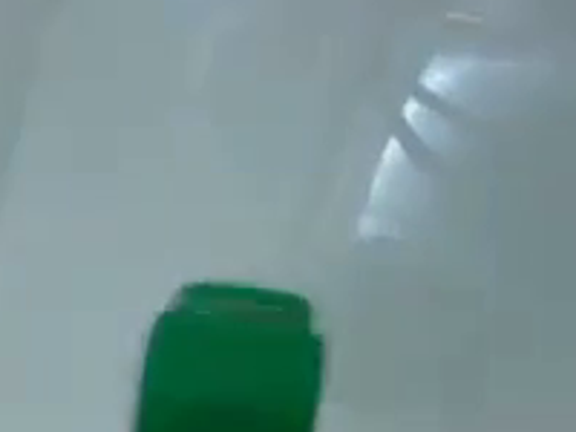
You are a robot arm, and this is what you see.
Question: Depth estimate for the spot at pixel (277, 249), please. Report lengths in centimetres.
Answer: 16.9 centimetres

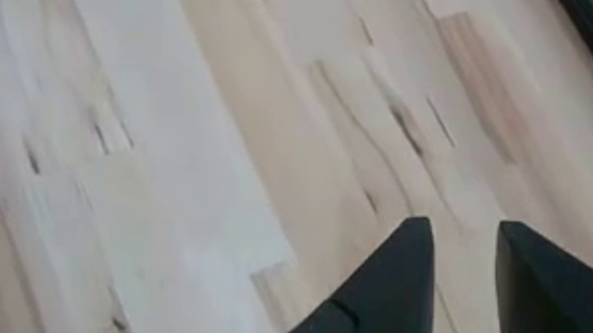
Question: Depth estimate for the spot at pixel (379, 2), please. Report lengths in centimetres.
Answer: 35.0 centimetres

